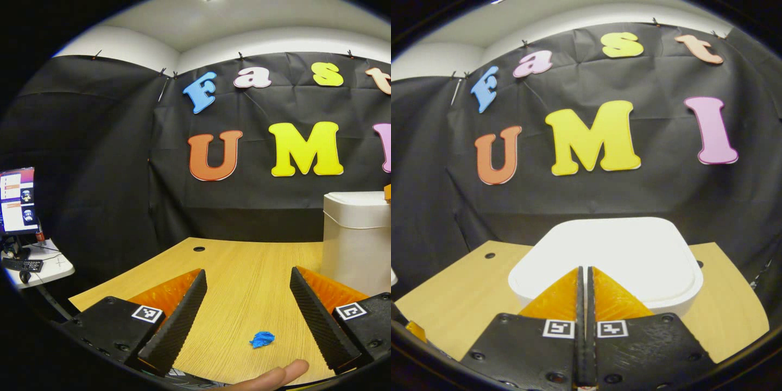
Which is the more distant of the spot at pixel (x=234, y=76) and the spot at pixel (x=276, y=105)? The spot at pixel (x=234, y=76), I'd say.
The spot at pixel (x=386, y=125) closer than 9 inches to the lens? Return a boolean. False
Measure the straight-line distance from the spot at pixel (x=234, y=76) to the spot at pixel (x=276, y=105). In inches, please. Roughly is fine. It comes to 16 inches.
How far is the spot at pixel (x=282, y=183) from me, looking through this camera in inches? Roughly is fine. Approximately 30 inches.
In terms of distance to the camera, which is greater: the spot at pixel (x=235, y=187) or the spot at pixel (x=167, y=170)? The spot at pixel (x=167, y=170) is more distant.
